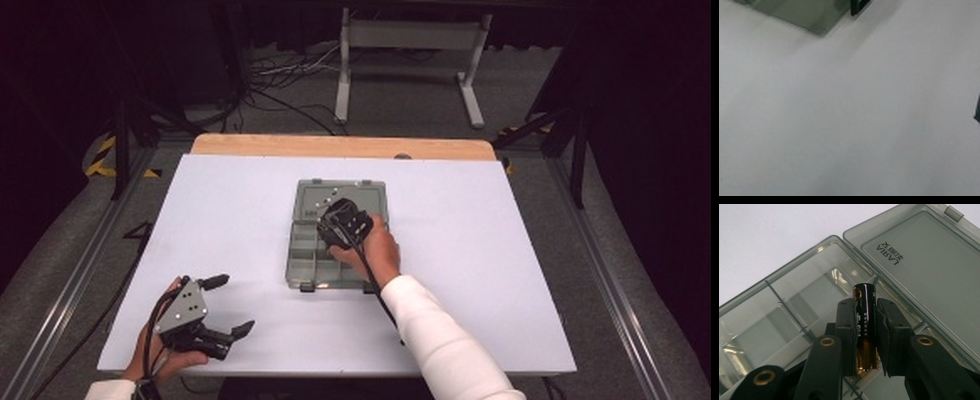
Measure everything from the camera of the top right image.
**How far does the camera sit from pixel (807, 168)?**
Close to 14.3 cm.

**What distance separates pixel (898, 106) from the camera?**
It's about 16.4 cm away.

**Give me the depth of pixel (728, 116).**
Roughly 15.9 cm from the viewpoint.

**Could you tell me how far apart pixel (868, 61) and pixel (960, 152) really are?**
approx 6.6 cm

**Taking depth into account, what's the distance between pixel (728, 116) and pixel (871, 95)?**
It comes to 7.4 cm.

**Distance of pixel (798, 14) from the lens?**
Around 18.9 cm.

